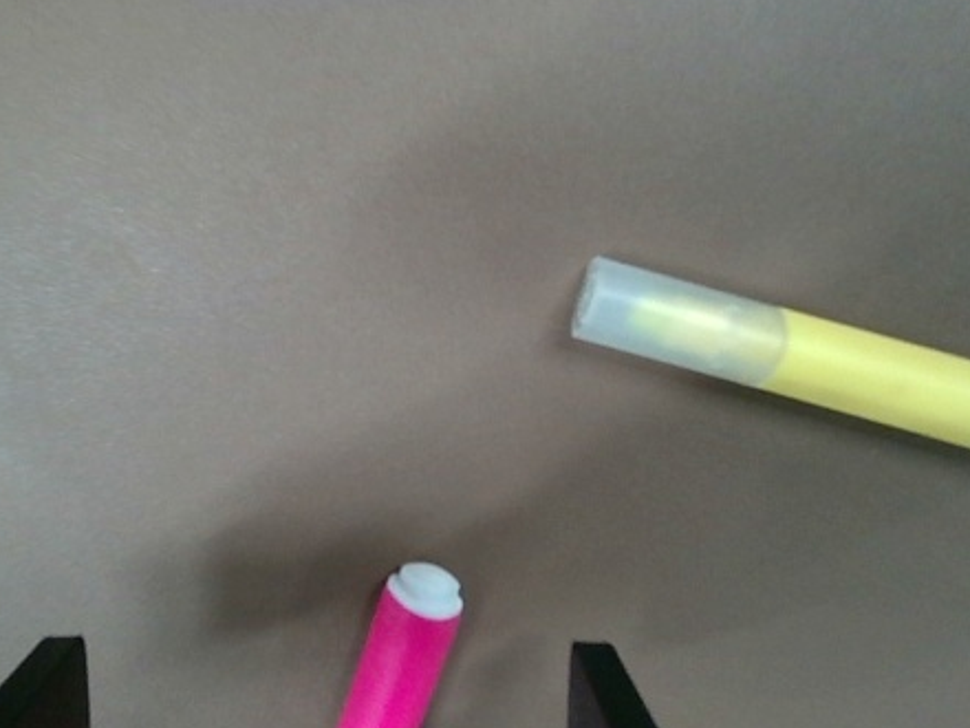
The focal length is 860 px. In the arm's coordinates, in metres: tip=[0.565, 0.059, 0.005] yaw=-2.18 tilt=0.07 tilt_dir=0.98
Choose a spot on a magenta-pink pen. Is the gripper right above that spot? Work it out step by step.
Magenta-pink pen: pixel (382, 726)
Where the gripper would land: (346, 633)
Error right in the picture ≈ 0.009 m
Error up in the picture ≈ -0.016 m
Picture right, in the arm's axes = (cos(yaw), sin(yaw)) = (cos(-2.18), sin(-2.18)) = (-0.572, -0.820)
Picture up, in the arm's axes = (-sin(yaw), cos(yaw)) = (0.820, -0.572)
Move = error right · picture right + error up · picture up = 0.009 · (-0.572, -0.820) + (-0.016) · (0.820, -0.572) = (-0.018, 0.002) m
New position = tip + move = (0.565, 0.059) + (-0.018, 0.002) = (0.547, 0.061) m
Length of the move = √((-0.018)² + 0.002²) = 0.018 m
Lined up (within 0.02 m)? 0.018 < 0.02, so yes
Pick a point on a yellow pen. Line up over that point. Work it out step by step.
Yellow pen: pixel (832, 369)
Where the gripper would land: (346, 633)
Error right in the picture ≈ 0.093 m
Error up in the picture ≈ 0.056 m
Picture right, in the arm's axes = (cos(yaw), sin(yaw)) = (cos(-2.18), sin(-2.18)) = (-0.572, -0.820)
Picture up, in the arm's axes = (-sin(yaw), cos(yaw)) = (0.820, -0.572)
Move = error right · picture right + error up · picture up = 0.093 · (-0.572, -0.820) + 0.056 · (0.820, -0.572) = (-0.007, -0.108) m
New position = tip + move = (0.565, 0.059) + (-0.007, -0.108) = (0.558, -0.049) m
Length of the move = √((-0.007)² + (-0.108)²) = 0.108 m
Lined up already (within 0.02 m)? 0.108 ≥ 0.02, so no
